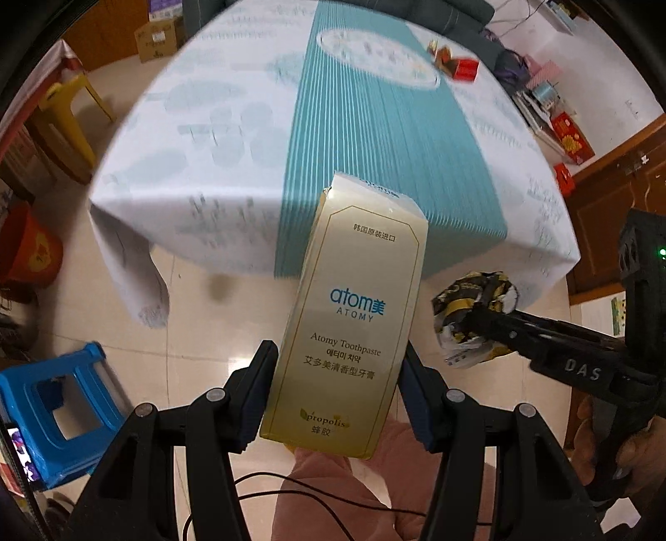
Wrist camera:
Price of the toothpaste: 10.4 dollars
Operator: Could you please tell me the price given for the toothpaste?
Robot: The toothpaste is priced at 10.4 dollars.
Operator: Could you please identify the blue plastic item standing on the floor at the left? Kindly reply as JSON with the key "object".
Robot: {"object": "stool"}
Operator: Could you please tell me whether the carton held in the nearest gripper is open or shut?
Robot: Shut
Operator: Estimate, in the real 3D scene, the distance from point [130, 381] to the gold Atomy toothpaste box at [354, 316]. Tell me briefly.
Robot: 36.7 inches or so.
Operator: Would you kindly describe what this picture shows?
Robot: A black gripper holds a cream-coloured Atomy toothpaste box in front of a table with a white and teal cloth, while a second gripper on the right holds a crumpled, patterned wrapper.
